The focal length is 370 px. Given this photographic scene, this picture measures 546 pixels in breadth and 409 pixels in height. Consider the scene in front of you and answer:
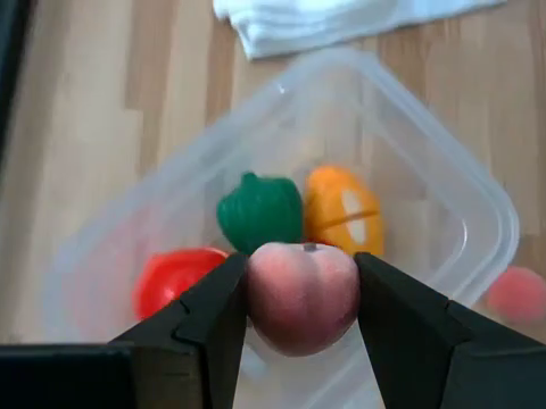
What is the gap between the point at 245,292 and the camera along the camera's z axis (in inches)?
3.58

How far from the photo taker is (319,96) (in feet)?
0.82

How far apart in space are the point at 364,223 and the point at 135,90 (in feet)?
0.56

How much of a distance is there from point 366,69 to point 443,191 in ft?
0.32

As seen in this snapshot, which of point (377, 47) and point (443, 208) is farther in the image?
point (377, 47)

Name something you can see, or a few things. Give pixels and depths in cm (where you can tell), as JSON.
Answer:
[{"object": "clear tupperware", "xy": [476, 227]}, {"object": "green pepper", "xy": [262, 213], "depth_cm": 19.1}, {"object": "round pink toy fruit", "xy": [302, 298], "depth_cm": 8.8}]

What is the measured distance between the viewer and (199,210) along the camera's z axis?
9.07 inches

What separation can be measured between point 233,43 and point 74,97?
0.11 m

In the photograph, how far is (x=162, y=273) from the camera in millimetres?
178

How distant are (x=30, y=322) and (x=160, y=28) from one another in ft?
0.68

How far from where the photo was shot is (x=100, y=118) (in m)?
0.24

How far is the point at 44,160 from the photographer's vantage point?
0.23m

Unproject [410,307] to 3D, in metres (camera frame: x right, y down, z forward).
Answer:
(0.027, 0.020, 0.071)

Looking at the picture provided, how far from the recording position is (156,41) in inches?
9.97

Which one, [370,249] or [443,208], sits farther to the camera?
[443,208]

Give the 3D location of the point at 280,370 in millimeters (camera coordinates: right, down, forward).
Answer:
(4, 98, 214)

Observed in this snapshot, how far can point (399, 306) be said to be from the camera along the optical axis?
7.4cm
